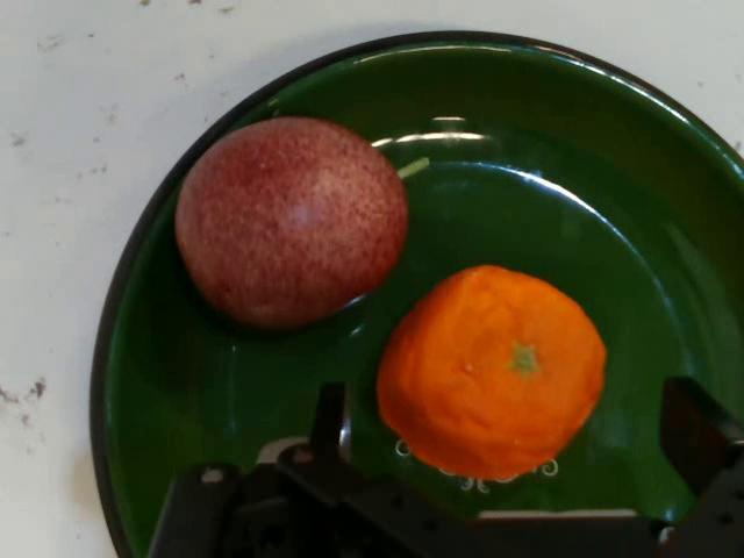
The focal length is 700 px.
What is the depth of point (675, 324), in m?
0.249
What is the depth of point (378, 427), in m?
0.230
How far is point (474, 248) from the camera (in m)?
0.250
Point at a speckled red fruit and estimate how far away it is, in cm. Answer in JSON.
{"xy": [293, 208], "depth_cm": 18.6}
